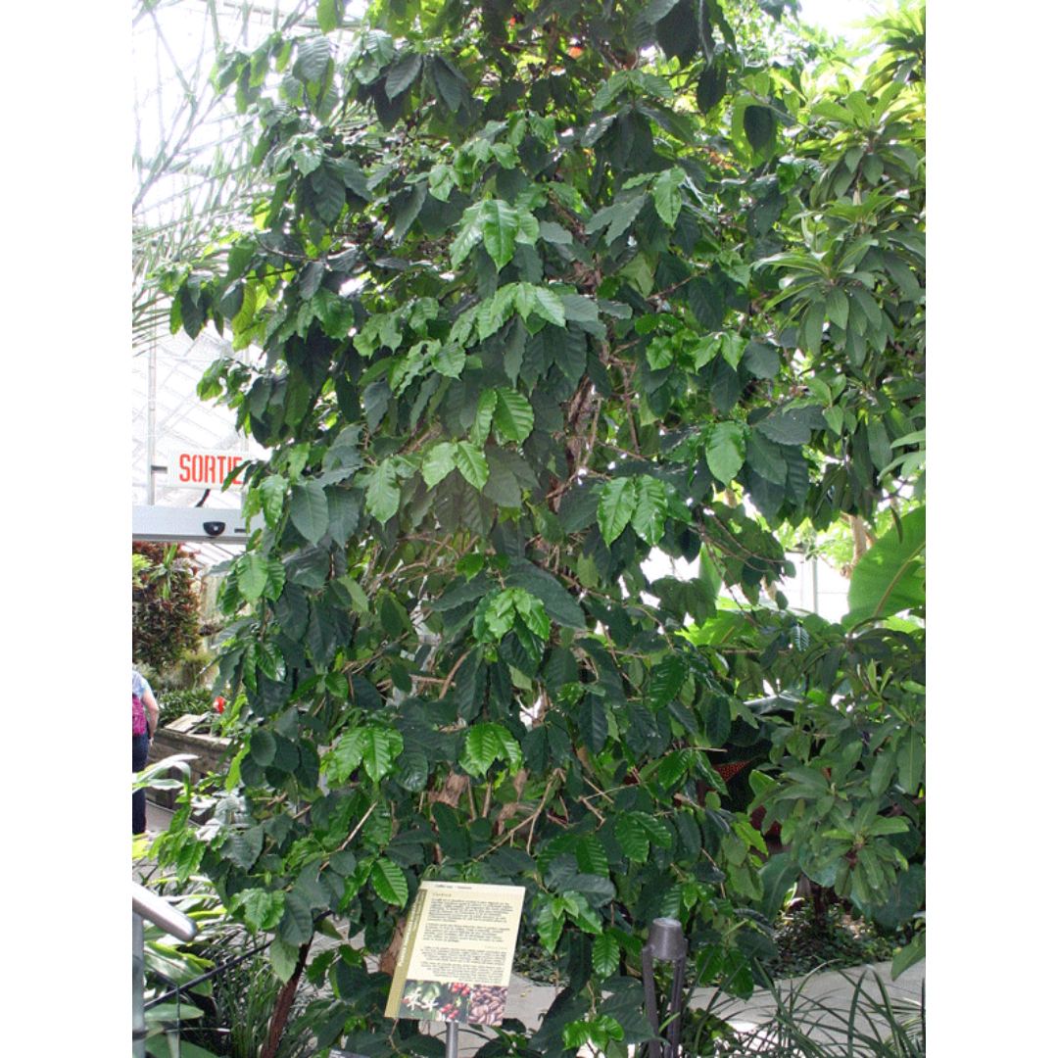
The breadth of the yellow placard is about 0.26 m.
The camera depth at the yellow placard is 3.15 m.
In this image, the depth of the green leaf at (890, 572) is roughly 4.55 m.
Between the green leaf at (890, 572) and the yellow placard at (457, 953), the distance is 2.08 m.
